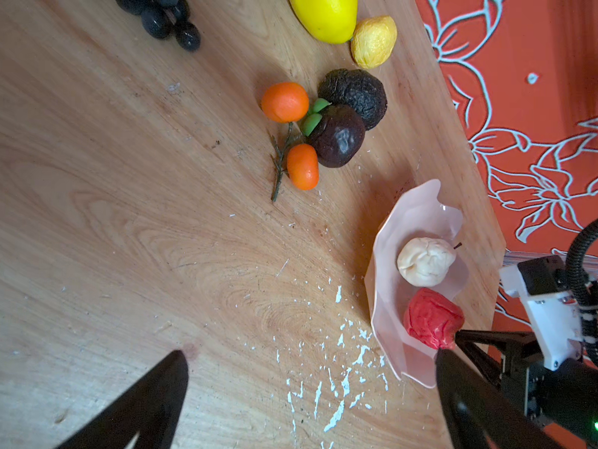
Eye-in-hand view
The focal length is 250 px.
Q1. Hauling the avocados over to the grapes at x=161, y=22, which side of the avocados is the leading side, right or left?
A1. Left

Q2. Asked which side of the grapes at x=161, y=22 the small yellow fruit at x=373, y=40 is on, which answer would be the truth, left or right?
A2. Right

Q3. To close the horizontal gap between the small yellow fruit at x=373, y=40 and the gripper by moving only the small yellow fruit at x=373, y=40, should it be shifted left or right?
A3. Left

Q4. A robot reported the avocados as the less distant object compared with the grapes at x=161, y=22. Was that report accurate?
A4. No

